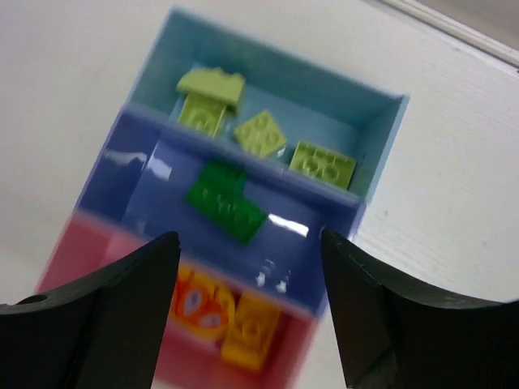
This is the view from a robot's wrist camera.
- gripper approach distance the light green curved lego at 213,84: 14.0 cm
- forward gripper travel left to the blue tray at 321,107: 13.8 cm
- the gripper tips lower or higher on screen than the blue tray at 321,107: lower
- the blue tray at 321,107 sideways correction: 5.4 cm right
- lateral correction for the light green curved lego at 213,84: left
